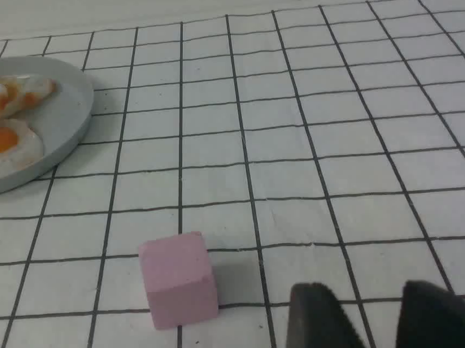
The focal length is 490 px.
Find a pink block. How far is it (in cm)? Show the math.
Location: (174, 259)
Opposite edges: (169, 236), (188, 323)
Span in the image = sqrt((188 - 169)^2 + (323 - 236)^2) = 89 px
Physical span: about 4.7 cm
Distance = focal length * physical span / span in the image = 490 * 4.7 / 89 = 25.9 cm
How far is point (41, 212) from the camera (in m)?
0.34
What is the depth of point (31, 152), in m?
0.38
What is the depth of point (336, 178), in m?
0.33
